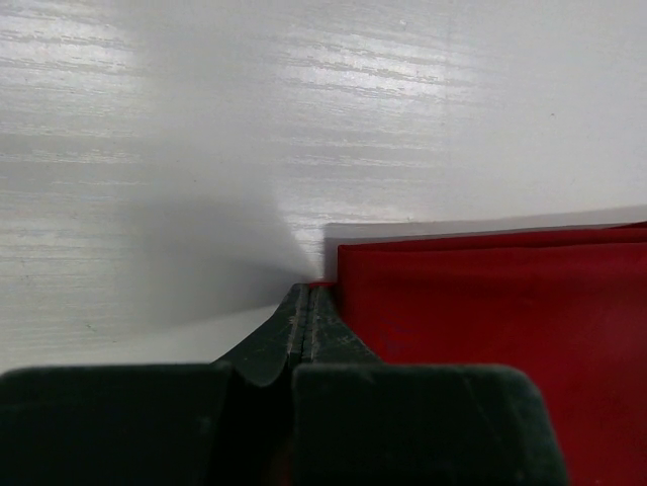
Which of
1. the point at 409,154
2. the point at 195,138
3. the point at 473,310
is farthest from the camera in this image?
the point at 473,310

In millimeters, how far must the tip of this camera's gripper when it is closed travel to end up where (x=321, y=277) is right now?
7

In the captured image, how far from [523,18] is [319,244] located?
4.02 inches

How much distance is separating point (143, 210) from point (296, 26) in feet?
0.232

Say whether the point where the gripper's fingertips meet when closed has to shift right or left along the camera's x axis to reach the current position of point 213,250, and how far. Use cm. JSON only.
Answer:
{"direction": "left", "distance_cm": 3.2}

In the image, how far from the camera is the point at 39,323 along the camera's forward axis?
0.126m

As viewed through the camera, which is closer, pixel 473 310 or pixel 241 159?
pixel 241 159

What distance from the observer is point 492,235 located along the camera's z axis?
0.165 m

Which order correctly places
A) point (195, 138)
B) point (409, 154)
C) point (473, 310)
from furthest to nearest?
point (473, 310) → point (409, 154) → point (195, 138)

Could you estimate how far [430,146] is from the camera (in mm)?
140

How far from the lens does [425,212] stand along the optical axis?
15.2 cm

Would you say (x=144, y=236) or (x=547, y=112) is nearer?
(x=144, y=236)

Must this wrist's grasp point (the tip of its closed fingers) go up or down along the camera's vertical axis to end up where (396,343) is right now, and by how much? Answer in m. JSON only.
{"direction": "down", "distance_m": 0.024}

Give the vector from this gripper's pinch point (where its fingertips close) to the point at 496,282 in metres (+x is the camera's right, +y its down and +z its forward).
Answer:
(0.082, -0.001, 0.026)

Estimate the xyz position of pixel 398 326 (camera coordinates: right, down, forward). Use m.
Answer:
(0.030, 0.033, 0.166)

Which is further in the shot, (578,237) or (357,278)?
(578,237)

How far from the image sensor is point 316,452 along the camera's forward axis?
30 millimetres

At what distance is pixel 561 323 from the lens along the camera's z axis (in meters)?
0.201

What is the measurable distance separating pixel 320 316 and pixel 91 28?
0.094m

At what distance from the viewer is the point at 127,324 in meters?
0.135

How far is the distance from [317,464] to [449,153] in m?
0.133

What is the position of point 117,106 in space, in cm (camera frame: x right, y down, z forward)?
(-5.7, -3.9, 10.7)

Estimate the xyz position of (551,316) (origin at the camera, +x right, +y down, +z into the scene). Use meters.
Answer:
(0.113, 0.034, 0.196)

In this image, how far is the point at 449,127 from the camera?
139 millimetres

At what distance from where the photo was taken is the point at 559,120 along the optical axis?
6.00 inches

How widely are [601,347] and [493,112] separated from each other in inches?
6.23

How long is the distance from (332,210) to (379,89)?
4.2 centimetres
